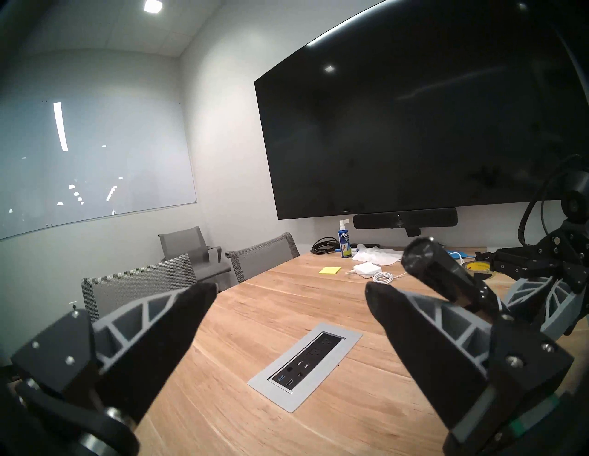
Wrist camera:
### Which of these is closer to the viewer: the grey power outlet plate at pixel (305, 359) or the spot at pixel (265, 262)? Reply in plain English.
Depth-wise, of the grey power outlet plate at pixel (305, 359) and the spot at pixel (265, 262), the nearer is the grey power outlet plate at pixel (305, 359).

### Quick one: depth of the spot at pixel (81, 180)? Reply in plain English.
Looking through the camera, the spot at pixel (81, 180) is about 1709mm away.

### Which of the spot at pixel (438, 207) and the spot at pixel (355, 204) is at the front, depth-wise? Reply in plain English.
In the comparison between the spot at pixel (438, 207) and the spot at pixel (355, 204), the closer to the camera is the spot at pixel (438, 207).

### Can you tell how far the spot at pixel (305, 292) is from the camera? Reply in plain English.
From the viewpoint of this photo, the spot at pixel (305, 292) is 790mm away.

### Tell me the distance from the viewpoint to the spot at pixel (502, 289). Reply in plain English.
The distance from the camera to the spot at pixel (502, 289) is 527mm.

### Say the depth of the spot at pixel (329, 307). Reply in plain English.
Along the camera's viewing axis, the spot at pixel (329, 307) is 653mm out.

